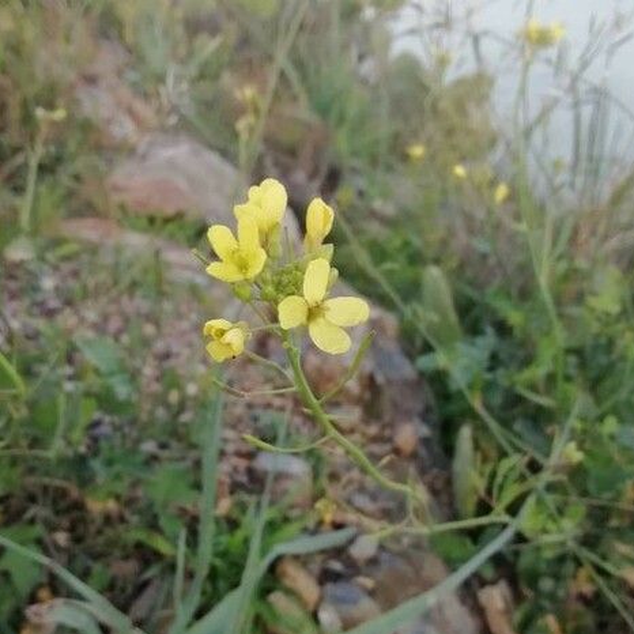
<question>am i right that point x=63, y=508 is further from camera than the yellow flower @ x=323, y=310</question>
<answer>yes</answer>
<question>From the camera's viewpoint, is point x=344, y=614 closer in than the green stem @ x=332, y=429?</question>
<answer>no</answer>
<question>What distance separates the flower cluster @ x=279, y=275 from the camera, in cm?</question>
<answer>38.4</answer>
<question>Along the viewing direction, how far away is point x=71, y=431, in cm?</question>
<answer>52.2</answer>
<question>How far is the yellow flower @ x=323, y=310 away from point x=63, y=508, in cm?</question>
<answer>19.9</answer>
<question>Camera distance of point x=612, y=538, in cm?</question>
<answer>59.4</answer>
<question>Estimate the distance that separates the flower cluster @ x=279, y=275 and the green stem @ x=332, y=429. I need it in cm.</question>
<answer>5.0</answer>
